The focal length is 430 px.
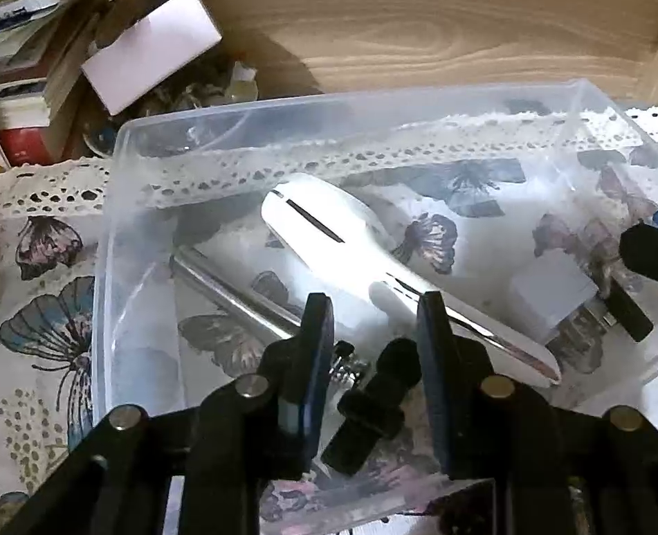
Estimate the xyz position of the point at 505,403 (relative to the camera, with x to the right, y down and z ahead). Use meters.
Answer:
(0.032, 0.027, 0.073)

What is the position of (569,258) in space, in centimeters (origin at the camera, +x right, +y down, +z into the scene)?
(10.6, -0.1, 16.7)

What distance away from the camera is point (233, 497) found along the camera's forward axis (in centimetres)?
5.7

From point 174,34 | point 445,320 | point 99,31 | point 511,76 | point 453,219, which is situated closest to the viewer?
point 445,320

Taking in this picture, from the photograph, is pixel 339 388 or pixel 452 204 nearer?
pixel 339 388

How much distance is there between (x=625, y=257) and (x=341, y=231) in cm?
11.4

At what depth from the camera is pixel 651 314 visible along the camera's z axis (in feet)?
0.626

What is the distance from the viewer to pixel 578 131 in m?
0.221

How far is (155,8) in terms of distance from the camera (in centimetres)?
16.7

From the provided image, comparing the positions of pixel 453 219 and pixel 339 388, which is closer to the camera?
pixel 339 388

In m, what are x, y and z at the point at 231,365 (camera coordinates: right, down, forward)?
(-0.042, 0.043, 0.176)

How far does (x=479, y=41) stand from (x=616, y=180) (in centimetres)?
16.6

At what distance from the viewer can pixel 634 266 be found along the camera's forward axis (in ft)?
0.423

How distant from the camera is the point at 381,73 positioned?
0.979 ft

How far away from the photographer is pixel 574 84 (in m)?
0.201

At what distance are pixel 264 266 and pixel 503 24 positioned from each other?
265 mm

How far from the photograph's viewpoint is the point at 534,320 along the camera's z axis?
0.157 m

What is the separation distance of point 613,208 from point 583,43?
20.4 cm

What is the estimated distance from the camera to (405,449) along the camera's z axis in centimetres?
15.8

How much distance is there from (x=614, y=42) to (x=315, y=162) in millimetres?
330

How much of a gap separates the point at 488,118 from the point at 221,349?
0.215m

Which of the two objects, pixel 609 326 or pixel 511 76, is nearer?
pixel 609 326

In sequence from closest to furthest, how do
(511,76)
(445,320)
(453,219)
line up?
1. (445,320)
2. (453,219)
3. (511,76)
